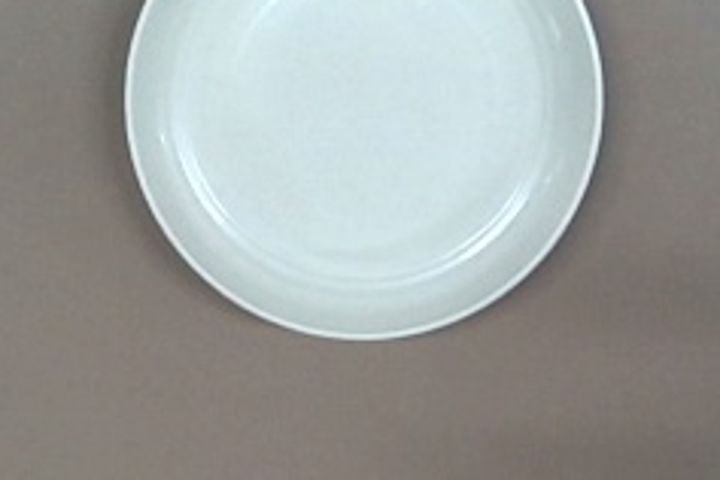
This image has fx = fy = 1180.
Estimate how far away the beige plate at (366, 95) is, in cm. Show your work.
Real span: about 19.9 cm
Opposite edges: (123, 100), (603, 100)
Span in the image = 603 - 123 = 480 px
Depth = focal length * real span / span in the image = 1180 * 19.9 / 480 = 48.9 cm
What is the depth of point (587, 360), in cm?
54.4
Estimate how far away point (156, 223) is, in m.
0.525
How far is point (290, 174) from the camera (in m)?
0.514
